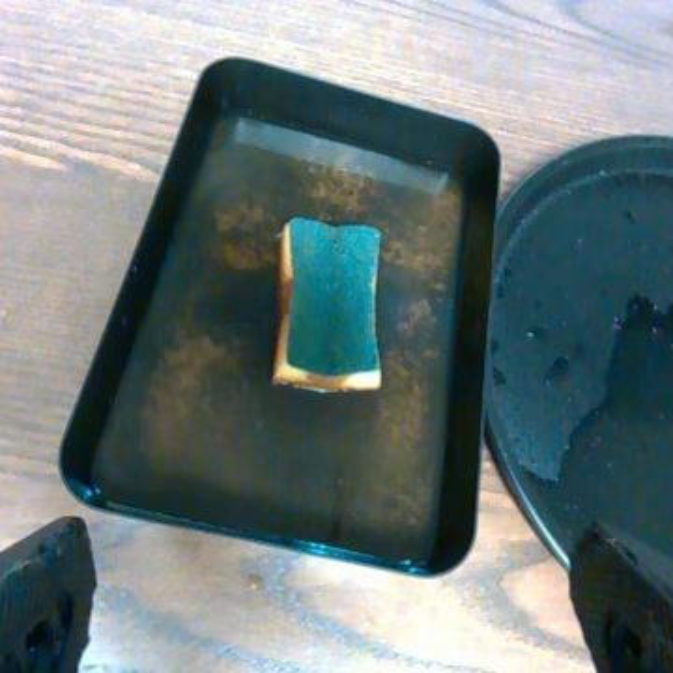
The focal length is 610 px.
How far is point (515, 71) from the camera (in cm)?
46.4
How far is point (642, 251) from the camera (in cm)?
41.4
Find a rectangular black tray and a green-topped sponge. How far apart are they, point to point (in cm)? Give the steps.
Rectangular black tray: at (135, 356), depth ≈ 31.3 cm
Green-topped sponge: at (329, 305), depth ≈ 31.6 cm
Offset across the image ≈ 10.4 cm
Depth offset = 31.6 − 31.3 = 0.3 cm
Total distance = √(offset across the image² + depth offset²) = √(10.4² + 0.3²) = 10.4 cm
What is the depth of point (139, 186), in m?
0.359
